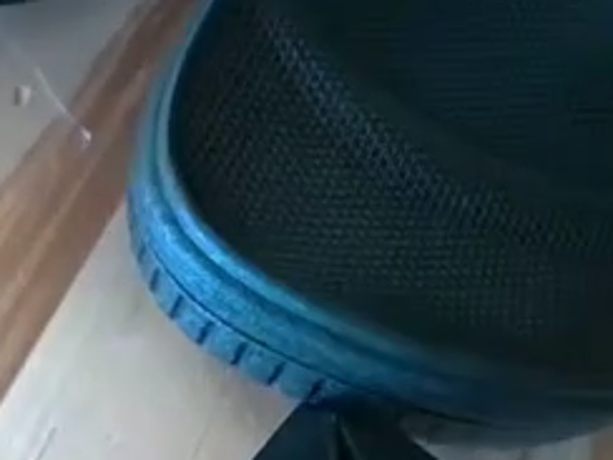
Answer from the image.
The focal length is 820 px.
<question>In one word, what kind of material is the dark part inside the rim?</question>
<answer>Mesh</answer>
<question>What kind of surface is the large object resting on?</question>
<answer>A light surface with a brown wood-look strip</answer>
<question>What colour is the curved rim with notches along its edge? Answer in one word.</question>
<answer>Blue</answer>
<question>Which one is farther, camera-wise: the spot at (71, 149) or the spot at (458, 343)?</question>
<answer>the spot at (71, 149)</answer>
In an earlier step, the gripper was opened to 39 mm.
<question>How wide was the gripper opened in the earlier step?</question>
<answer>The gripper was opened to 39 mm.</answer>
